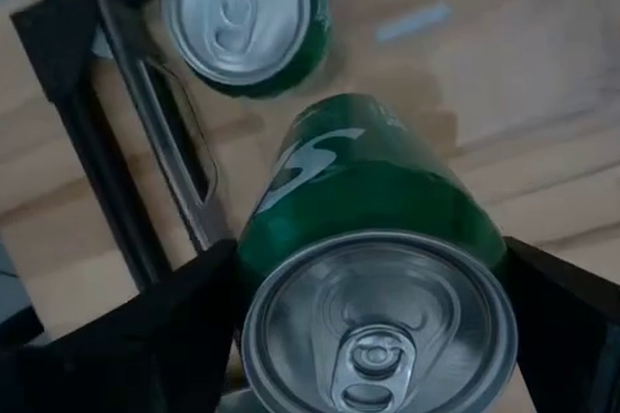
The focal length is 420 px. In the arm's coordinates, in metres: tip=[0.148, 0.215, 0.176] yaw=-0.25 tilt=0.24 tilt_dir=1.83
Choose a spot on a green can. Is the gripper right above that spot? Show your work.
Green can: at (373, 214)
Going straight down, the gripper lands at: (356, 260)
Offset right in the picture: about 0.004 m
Offset up in the picture: about 0.018 m
Picture right, in the arm's axes = (cos(yaw), sin(yaw)) = (cos(-0.25), sin(-0.25)) = (0.969, -0.247)
Picture up, in the arm's axes = (-sin(yaw), cos(yaw)) = (0.247, 0.969)
Move = offset right * picture right + offset up * picture up = 0.004 * (0.969, -0.247) + 0.018 * (0.247, 0.969) = (0.008, 0.016) m
New position = tip + move = (0.148, 0.215) + (0.008, 0.016) = (0.156, 0.231) m
Length of the move = sqrt(0.008^2 + 0.016^2) = 0.018 m
Lined up (within 0.02 m)? 0.018 < 0.02, so yes
